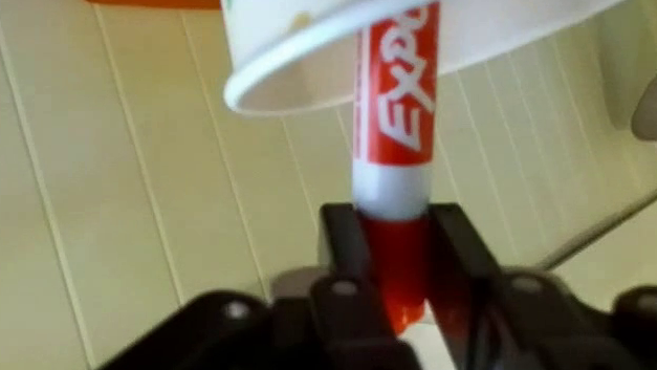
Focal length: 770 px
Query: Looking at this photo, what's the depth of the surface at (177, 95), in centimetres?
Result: From where the picture was taken, the surface at (177, 95) is about 57.0cm away.
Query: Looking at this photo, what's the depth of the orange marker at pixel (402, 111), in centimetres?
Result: From where the picture was taken, the orange marker at pixel (402, 111) is about 16.0cm away.
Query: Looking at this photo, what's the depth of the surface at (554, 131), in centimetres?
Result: From where the picture was taken, the surface at (554, 131) is about 110.9cm away.
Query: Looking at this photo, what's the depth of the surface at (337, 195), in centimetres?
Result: From where the picture was taken, the surface at (337, 195) is about 68.8cm away.
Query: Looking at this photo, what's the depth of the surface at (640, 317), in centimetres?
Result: From where the picture was taken, the surface at (640, 317) is about 12.3cm away.
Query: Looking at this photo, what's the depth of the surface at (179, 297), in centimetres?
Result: From where the picture was taken, the surface at (179, 297) is about 52.8cm away.
